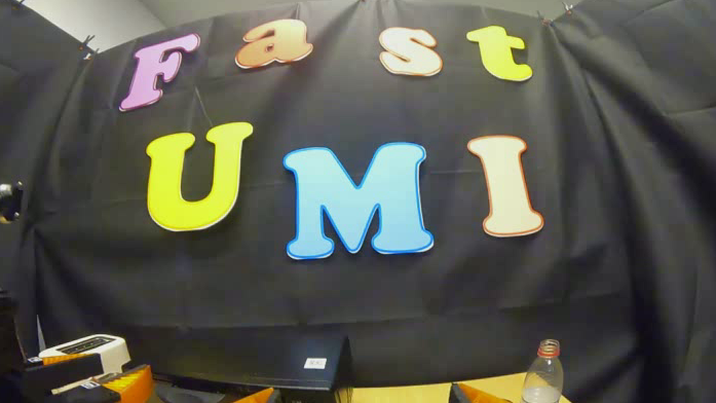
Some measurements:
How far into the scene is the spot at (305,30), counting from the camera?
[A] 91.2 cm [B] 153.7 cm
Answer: A
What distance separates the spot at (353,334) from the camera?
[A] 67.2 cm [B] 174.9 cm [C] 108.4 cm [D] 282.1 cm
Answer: A
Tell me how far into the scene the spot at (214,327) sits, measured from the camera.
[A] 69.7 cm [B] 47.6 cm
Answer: A
